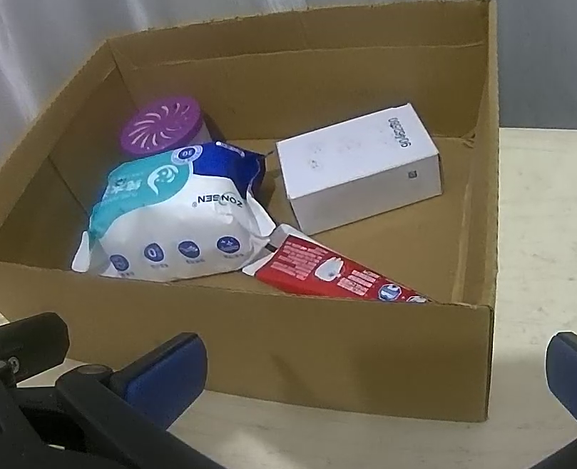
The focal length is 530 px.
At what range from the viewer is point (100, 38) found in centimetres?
56.6

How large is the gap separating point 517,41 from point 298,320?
0.385 meters

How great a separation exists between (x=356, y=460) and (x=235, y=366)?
75 mm

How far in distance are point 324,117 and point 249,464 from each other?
24.7 cm

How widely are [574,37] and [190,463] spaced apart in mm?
457

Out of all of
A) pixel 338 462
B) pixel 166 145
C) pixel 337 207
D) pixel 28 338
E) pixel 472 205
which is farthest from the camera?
pixel 166 145

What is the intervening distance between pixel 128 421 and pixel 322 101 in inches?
13.00

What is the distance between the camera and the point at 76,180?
37.0 centimetres

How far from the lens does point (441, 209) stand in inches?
12.70

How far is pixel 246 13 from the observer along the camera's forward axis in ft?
1.435

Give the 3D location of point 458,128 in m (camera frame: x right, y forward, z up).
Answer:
(0.118, 0.355, 0.075)

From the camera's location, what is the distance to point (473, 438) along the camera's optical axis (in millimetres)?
233

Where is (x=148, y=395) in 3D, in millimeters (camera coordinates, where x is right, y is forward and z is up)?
(-29, 101, -32)

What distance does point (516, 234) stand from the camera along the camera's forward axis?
299mm

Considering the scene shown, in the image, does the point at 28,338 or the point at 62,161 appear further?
the point at 62,161

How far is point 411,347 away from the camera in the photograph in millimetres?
186

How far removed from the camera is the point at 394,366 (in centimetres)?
20.4

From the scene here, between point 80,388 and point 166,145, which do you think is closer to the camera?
point 80,388

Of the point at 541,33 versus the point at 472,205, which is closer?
the point at 472,205

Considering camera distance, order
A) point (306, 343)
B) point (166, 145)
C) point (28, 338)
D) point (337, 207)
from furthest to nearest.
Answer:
point (166, 145) → point (337, 207) → point (306, 343) → point (28, 338)

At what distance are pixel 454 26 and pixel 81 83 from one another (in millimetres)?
268

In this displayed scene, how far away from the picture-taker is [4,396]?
0.077m

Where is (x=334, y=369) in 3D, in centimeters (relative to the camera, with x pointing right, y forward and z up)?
(1.9, 22.0, -5.7)
